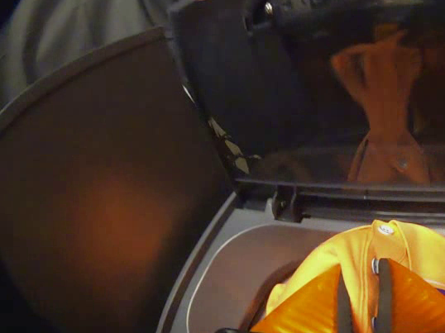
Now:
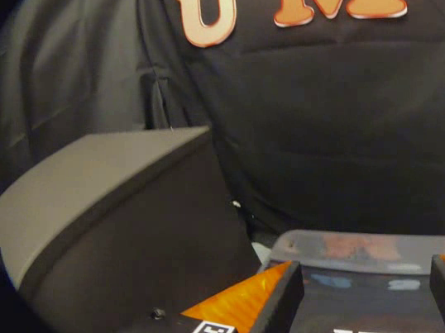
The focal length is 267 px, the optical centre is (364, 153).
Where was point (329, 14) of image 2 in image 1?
out of view
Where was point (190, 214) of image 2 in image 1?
[140, 111]
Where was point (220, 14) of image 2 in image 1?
out of view
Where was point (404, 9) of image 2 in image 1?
out of view
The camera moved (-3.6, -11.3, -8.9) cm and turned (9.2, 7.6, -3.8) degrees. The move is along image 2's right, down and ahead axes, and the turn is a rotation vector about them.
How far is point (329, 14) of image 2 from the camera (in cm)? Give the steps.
Same point in image 1: out of view, so can't triangulate
Estimated depth ≈ 62.4 cm
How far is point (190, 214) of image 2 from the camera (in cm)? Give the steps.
Same point in image 1: (140, 111)
Lens distortion: too large to triangulate
Estimated depth ≈ 24.7 cm
